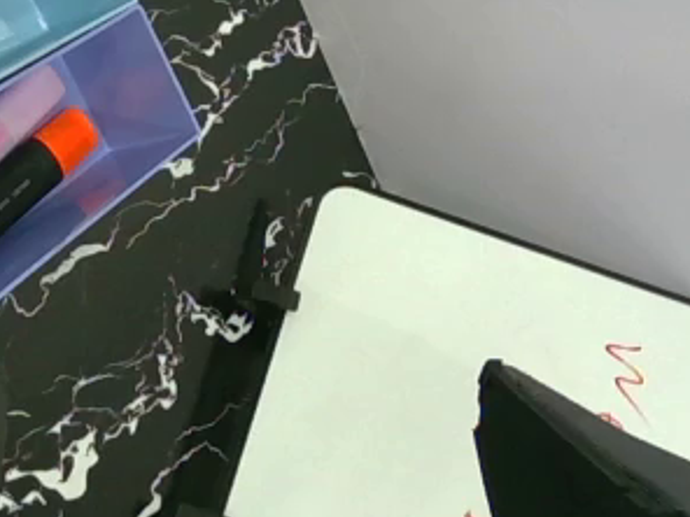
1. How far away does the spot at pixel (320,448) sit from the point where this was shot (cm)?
54.7cm.
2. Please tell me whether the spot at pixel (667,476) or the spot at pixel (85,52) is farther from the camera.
The spot at pixel (85,52).
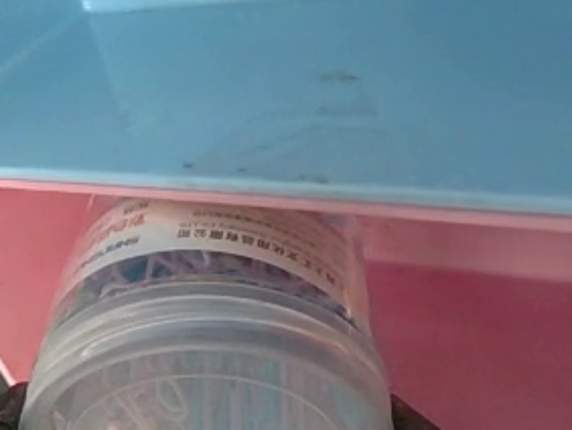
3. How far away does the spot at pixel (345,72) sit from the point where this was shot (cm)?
14.0cm.
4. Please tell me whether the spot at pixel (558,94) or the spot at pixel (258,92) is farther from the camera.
The spot at pixel (258,92).
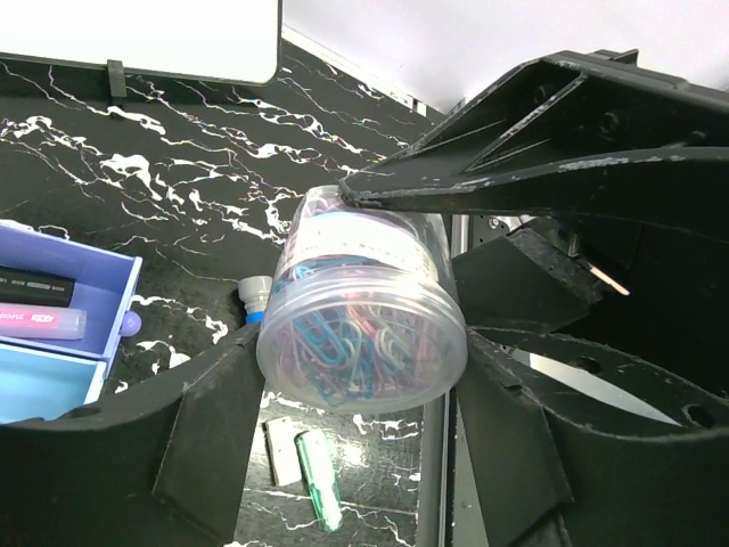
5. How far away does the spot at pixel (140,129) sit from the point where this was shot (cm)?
42.6cm.
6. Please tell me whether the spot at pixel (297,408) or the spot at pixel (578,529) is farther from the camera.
The spot at pixel (297,408).
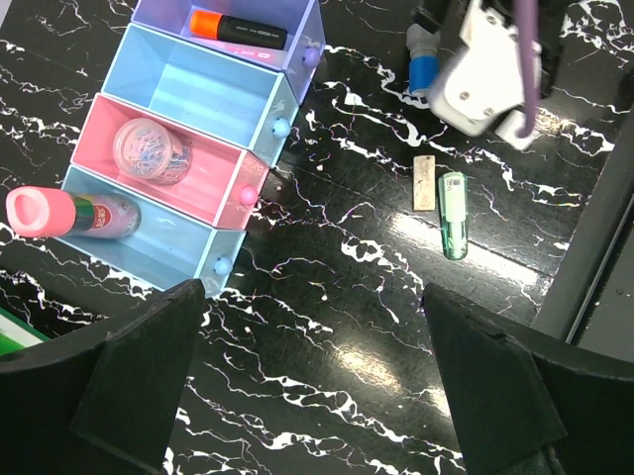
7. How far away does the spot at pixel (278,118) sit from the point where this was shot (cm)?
37.3cm.
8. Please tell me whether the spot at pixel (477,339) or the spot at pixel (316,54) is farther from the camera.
The spot at pixel (316,54).
